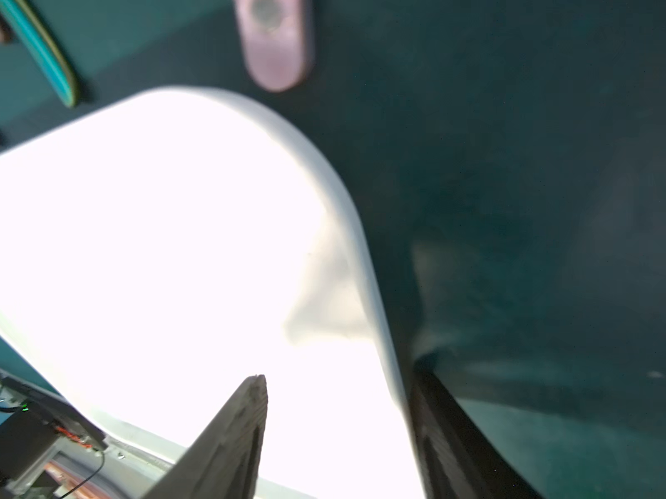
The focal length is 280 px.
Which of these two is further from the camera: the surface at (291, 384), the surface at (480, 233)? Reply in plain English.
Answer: Farther: the surface at (291, 384)
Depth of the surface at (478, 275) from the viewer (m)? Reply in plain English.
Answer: Approximately 0.068 m.
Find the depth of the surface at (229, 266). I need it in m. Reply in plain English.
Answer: I'd say 0.091 m.
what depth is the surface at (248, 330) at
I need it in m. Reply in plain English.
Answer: The camera is 0.107 m from the surface at (248, 330).
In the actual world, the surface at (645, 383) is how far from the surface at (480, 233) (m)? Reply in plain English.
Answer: Just about 0.053 m.
